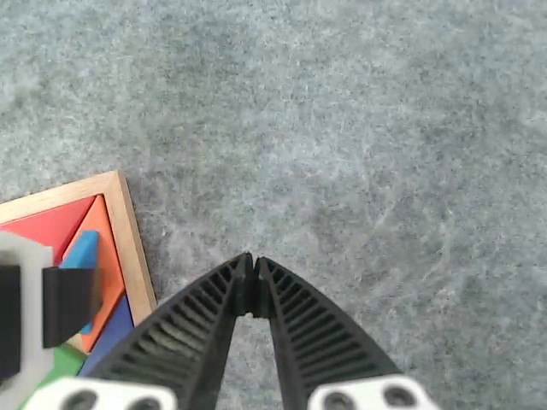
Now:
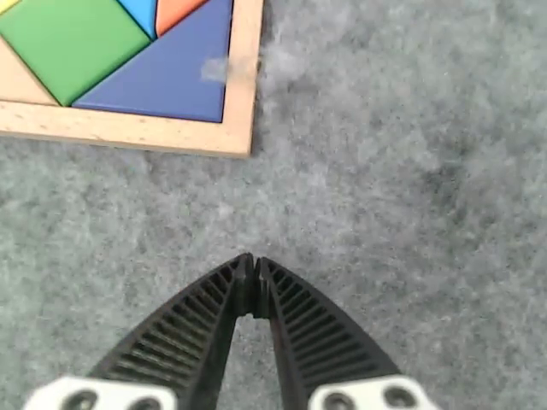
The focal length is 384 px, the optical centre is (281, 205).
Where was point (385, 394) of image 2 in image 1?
on the gripper
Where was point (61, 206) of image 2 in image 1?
out of view
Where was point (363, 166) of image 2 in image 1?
[264, 377]
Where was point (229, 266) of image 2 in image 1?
on the gripper
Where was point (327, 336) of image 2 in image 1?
on the gripper
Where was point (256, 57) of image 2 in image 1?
hidden
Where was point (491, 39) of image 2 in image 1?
[321, 239]
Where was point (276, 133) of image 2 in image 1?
hidden
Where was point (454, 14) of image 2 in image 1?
[288, 233]
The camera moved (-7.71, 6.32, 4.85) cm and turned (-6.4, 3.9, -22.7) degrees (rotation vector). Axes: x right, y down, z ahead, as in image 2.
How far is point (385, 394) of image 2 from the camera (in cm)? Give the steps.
Match in image 1: it moves with the camera, so can't triangulate
Depth by eye ≈ 7.4 cm
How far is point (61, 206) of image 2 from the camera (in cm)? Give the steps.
Match in image 1: out of view, so can't triangulate
Depth by eye ≈ 13.0 cm
